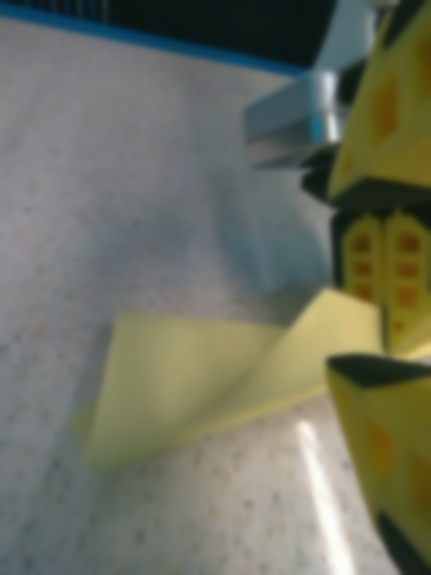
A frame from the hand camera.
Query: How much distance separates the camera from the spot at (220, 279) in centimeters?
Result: 21.4cm
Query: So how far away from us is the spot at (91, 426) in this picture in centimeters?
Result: 14.3cm
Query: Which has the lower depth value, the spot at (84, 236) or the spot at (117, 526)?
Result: the spot at (117, 526)
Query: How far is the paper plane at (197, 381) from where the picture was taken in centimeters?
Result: 16.4cm
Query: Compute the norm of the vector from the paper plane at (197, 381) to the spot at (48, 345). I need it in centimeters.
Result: 7.2cm
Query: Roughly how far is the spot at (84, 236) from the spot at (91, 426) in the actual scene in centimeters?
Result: 11.8cm
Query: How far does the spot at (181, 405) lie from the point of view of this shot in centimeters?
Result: 15.4cm
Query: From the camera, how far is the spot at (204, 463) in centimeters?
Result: 14.3cm
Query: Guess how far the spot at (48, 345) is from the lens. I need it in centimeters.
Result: 16.3cm
